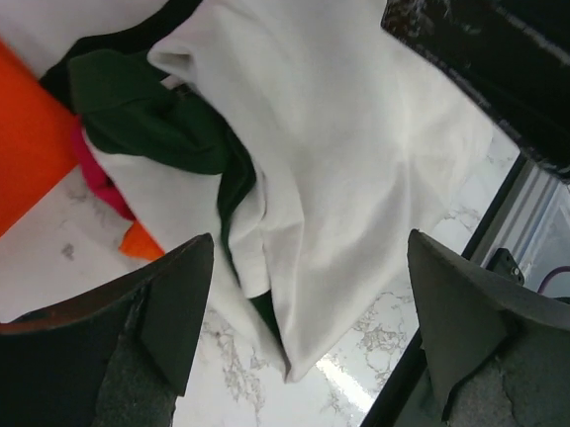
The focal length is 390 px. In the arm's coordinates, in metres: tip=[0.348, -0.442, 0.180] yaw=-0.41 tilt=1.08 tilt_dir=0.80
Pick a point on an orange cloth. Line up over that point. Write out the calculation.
Orange cloth: pixel (32, 148)
Where the gripper would land: (232, 239)
Error right in the picture ≈ -0.097 m
Error up in the picture ≈ 0.050 m
Picture right, in the arm's axes = (cos(yaw), sin(yaw)) = (cos(-0.41), sin(-0.41)) = (0.917, -0.399)
Picture up, in the arm's axes = (-sin(yaw), cos(yaw)) = (0.399, 0.917)
Move = error right × picture right + error up × picture up = -0.097 × (0.917, -0.399) + 0.050 × (0.399, 0.917) = (-0.069, 0.085) m
New position = tip + move = (0.348, -0.442) + (-0.069, 0.085) = (0.279, -0.357) m
Length of the move = √((-0.069)² + 0.085²) = 0.109 m
Already lined up (within 0.02 m)? 0.109 ≥ 0.02, so no
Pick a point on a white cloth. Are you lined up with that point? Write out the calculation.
White cloth: pixel (363, 142)
Where the gripper would land: (232, 239)
Error right in the picture ≈ 0.079 m
Error up in the picture ≈ 0.059 m
Picture right, in the arm's axes = (cos(yaw), sin(yaw)) = (cos(-0.41), sin(-0.41)) = (0.917, -0.399)
Picture up, in the arm's axes = (-sin(yaw), cos(yaw)) = (0.399, 0.917)
Move = error right × picture right + error up × picture up = 0.079 × (0.917, -0.399) + 0.059 × (0.399, 0.917) = (0.096, 0.023) m
New position = tip + move = (0.348, -0.442) + (0.096, 0.023) = (0.444, -0.419) m
Length of the move = √(0.096² + 0.023²) = 0.099 m
Lined up (within 0.02 m)? 0.099 ≥ 0.02, so no
